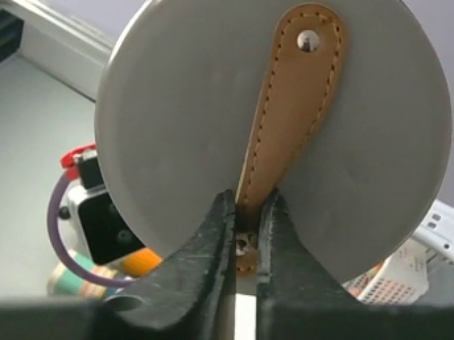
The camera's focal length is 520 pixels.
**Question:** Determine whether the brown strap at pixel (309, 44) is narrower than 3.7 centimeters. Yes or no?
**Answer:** Yes.

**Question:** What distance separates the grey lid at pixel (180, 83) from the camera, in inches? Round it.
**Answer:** 6 inches or so.

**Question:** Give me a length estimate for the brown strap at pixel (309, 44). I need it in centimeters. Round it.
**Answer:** That's around 5 centimeters.

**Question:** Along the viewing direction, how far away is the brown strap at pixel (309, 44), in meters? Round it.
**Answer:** The brown strap at pixel (309, 44) sits about 0.13 meters away.

